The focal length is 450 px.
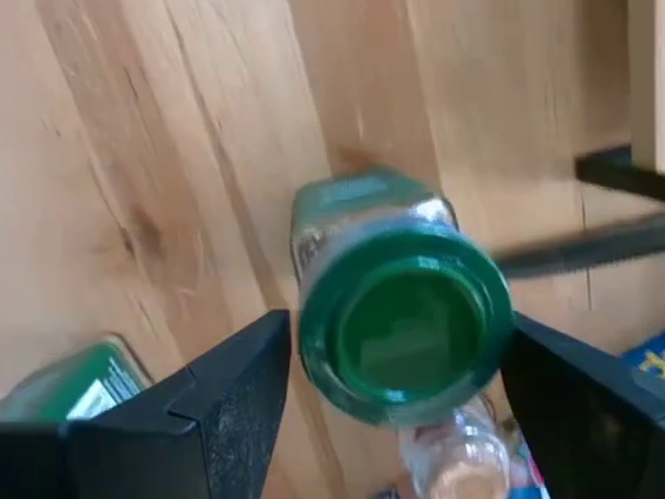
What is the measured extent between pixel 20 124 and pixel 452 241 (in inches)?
6.79

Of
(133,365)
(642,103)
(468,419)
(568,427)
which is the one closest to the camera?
(568,427)

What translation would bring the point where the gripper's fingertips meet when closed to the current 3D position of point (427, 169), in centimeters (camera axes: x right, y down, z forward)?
(2.5, -5.3, 8.0)

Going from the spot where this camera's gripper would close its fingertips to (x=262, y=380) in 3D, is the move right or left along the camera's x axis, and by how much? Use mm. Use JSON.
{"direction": "left", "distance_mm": 28}

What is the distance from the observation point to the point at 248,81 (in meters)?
0.174

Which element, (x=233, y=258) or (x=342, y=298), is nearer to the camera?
(x=342, y=298)

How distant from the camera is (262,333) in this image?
91 millimetres

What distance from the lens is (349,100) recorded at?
0.179m

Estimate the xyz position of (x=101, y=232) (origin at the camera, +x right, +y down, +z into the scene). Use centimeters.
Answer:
(-9.4, -0.7, 18.7)

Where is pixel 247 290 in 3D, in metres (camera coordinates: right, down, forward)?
(-0.037, 0.018, 0.198)

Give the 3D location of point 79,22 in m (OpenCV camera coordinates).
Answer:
(-0.091, -0.082, 0.165)

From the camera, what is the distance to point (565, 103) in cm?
18.3

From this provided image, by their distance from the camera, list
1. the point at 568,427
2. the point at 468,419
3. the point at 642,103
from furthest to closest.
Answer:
the point at 468,419 → the point at 642,103 → the point at 568,427

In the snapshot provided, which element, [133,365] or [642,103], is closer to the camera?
[642,103]

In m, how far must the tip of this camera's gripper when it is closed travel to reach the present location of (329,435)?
0.137

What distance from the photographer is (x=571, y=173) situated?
0.631 ft

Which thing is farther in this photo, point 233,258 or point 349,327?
point 233,258

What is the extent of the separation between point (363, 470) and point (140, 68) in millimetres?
210

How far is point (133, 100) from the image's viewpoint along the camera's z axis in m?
0.174

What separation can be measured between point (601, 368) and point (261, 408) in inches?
2.33

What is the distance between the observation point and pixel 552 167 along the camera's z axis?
191mm

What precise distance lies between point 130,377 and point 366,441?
116 millimetres

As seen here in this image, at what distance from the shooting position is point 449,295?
0.286 ft

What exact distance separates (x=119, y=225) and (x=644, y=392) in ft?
0.604

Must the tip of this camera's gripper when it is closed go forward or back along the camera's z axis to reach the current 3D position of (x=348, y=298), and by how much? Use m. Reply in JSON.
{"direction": "back", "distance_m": 0.022}

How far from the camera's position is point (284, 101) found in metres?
0.177

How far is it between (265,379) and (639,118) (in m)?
0.154
